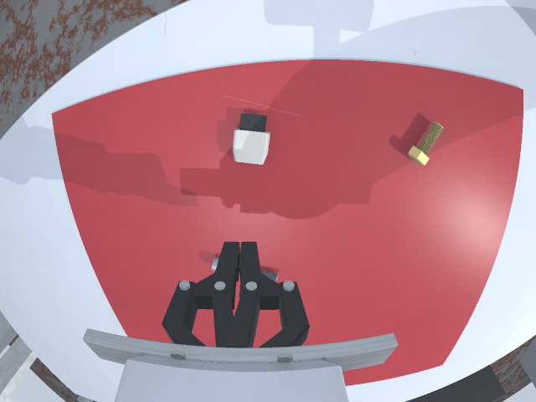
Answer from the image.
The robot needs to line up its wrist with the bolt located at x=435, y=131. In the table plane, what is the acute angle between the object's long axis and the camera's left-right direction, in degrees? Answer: approximately 58 deg
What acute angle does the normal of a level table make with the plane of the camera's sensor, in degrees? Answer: approximately 69 deg
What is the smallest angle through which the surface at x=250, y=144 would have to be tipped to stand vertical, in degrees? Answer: approximately 90 deg
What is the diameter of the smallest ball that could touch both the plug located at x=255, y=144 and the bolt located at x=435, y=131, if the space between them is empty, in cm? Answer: approximately 8.2 centimetres
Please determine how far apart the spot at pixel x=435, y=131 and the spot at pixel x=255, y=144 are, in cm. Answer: approximately 10.6 centimetres
